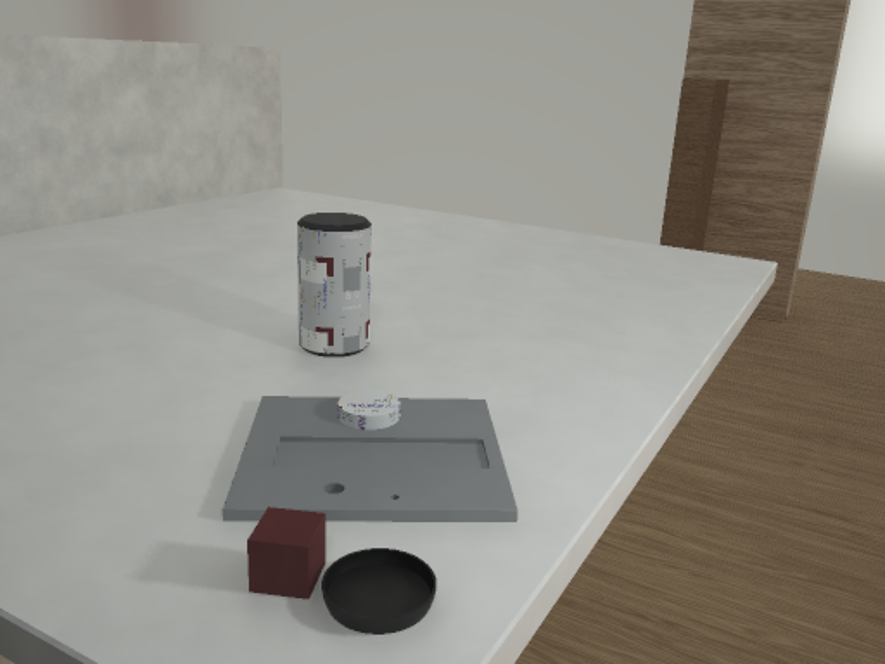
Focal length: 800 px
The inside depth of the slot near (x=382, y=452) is 0.4 cm.
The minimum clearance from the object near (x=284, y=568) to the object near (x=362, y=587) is 0.5 cm.
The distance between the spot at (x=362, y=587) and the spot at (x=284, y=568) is 4.2 cm.
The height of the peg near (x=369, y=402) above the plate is 1.1 cm.
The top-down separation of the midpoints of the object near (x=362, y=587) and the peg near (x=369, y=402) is 20.1 cm.
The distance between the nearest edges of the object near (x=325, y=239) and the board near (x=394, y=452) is 10.4 cm.
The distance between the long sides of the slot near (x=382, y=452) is 4.3 cm.
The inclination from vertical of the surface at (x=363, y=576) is 90°.
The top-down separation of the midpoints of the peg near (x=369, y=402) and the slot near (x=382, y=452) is 5.8 cm.
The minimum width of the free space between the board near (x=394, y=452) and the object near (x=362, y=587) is 4.2 cm.
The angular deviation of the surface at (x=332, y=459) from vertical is 85°.
